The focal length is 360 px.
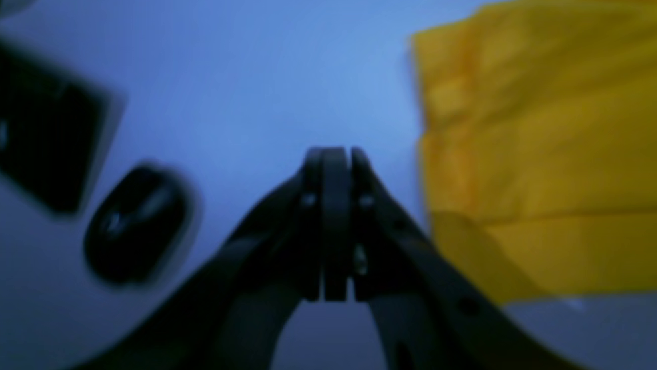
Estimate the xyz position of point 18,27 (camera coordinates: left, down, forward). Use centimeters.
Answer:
(32.7, -16.6, 38.3)

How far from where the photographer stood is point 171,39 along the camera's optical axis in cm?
29.0

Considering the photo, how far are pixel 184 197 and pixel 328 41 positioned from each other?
0.517 feet

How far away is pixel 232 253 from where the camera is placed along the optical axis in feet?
0.252

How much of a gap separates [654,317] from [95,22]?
448mm

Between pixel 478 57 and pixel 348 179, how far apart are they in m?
0.127

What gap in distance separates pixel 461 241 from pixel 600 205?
6.6 centimetres

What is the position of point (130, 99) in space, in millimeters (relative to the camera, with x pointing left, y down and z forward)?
(168, -72, 308)

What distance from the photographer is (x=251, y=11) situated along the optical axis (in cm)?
25.8

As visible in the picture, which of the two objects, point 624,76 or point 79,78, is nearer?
point 624,76

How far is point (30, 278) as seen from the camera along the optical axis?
1.207 ft

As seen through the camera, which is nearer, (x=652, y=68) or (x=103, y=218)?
(x=652, y=68)

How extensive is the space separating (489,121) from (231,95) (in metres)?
0.175

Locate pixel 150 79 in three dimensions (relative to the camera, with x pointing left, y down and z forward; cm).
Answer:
(14.6, -8.6, 29.8)

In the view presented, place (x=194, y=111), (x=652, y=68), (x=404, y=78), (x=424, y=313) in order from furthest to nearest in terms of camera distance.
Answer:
1. (x=194, y=111)
2. (x=404, y=78)
3. (x=652, y=68)
4. (x=424, y=313)

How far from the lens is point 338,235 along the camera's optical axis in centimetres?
9.6

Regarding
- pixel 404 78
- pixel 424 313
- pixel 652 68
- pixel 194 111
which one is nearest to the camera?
pixel 424 313

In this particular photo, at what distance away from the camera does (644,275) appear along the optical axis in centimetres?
16.0

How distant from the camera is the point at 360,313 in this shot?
0.221 m

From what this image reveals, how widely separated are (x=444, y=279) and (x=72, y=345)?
40.3 centimetres

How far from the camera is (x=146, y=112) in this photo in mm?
300

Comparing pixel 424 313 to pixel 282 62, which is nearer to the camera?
pixel 424 313

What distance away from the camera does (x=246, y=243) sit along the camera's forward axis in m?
0.080
